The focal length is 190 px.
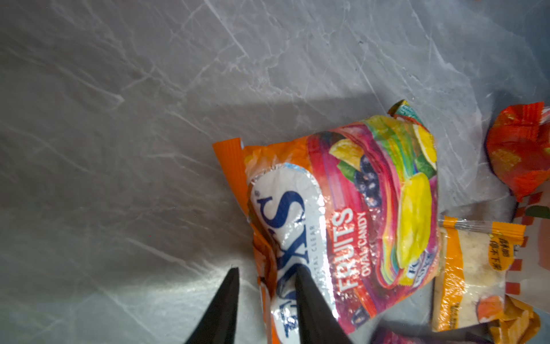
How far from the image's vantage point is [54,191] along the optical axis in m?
0.090

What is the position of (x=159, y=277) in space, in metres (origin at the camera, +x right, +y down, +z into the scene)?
(-0.060, 0.056, 0.106)

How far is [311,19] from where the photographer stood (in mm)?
126

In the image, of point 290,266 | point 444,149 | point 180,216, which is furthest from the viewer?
point 444,149

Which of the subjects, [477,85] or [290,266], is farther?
[477,85]

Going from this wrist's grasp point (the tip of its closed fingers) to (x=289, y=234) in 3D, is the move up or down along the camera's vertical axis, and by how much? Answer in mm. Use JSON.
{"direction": "up", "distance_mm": 24}

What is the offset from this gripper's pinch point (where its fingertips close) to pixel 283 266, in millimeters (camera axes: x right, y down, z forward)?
(8, -11, -10)

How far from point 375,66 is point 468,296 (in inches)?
7.91

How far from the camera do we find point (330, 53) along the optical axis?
0.131 metres

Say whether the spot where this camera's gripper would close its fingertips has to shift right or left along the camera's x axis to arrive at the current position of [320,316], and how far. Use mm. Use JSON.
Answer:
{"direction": "right", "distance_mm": 19}

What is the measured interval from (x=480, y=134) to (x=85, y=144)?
12.28 inches

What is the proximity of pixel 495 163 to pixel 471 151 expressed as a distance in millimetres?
28

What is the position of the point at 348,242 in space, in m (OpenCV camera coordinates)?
(0.038, 0.033, 0.092)

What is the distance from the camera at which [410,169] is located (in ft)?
0.351

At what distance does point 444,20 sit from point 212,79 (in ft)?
0.668

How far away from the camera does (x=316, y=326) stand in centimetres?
6.3

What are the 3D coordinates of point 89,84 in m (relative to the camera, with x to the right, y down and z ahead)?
(-0.085, -0.037, 0.092)

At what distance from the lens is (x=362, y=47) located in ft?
0.457

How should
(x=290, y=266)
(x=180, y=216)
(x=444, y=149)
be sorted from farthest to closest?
(x=444, y=149) > (x=180, y=216) > (x=290, y=266)

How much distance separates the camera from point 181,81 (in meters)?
0.104

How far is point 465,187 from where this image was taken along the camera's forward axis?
0.610ft

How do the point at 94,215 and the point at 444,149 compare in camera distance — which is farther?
the point at 444,149

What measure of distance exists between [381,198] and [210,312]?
8.9 cm

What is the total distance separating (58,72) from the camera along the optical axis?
0.088 meters

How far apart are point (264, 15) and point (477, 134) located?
22.6 centimetres

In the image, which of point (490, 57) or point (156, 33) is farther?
point (490, 57)

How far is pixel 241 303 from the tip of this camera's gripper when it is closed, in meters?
0.043
